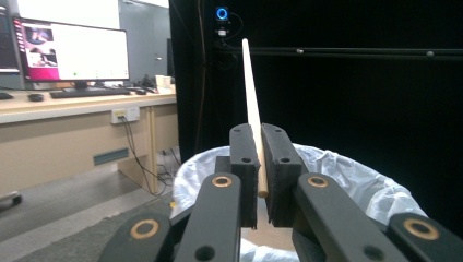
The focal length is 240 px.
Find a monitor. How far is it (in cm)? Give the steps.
Position in the image: (70, 52)
Edge pixels: (67, 81), (73, 25)
Apparent size = sqrt((73 - 67)**2 + (81 - 25)**2) = 56 px
Real size ~ 34.9 cm
Distance from the camera = focal length * real size / apparent size = 240 * 34.9 / 56 = 149.6 cm
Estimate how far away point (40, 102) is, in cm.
122.6
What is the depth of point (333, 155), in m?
0.319
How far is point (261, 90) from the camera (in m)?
1.327
